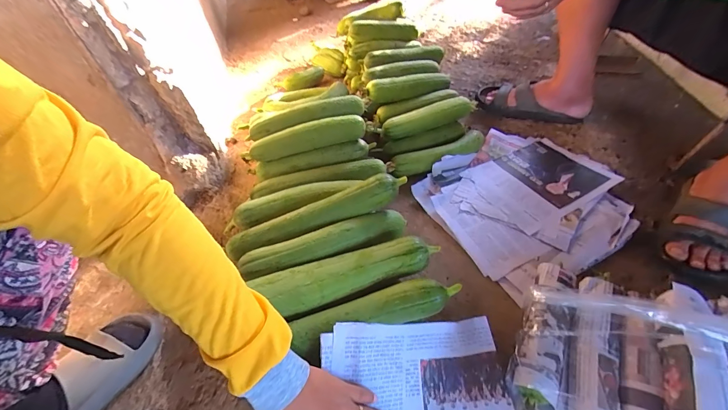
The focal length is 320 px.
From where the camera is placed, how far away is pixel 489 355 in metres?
0.44

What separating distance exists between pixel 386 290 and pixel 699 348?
350 mm

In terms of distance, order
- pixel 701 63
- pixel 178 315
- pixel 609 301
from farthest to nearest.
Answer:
1. pixel 701 63
2. pixel 609 301
3. pixel 178 315

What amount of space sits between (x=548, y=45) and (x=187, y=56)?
131.4 cm

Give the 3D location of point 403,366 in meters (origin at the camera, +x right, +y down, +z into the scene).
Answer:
(0.053, 0.218, 0.435)

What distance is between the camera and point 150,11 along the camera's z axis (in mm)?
1120

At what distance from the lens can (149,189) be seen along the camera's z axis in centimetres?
28.4

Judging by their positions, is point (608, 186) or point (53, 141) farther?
point (608, 186)

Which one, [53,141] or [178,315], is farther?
[178,315]

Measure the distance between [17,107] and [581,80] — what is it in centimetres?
95.5

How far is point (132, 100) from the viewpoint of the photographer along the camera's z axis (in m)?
0.65

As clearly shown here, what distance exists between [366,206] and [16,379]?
18.72 inches

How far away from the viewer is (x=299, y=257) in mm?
483

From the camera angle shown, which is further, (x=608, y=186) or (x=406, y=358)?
(x=608, y=186)

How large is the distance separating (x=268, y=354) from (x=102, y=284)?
522 mm

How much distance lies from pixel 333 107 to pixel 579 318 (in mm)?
539

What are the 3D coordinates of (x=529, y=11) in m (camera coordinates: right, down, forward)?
(0.240, -0.279, 0.467)

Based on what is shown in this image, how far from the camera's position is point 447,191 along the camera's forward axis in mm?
671

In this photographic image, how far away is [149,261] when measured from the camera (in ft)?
0.93

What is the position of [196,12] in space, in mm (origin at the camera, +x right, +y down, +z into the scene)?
(-566, -649, 1089)

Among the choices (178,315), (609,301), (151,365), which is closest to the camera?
(178,315)

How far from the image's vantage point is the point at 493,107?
0.88 metres

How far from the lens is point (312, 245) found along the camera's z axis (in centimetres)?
49.2
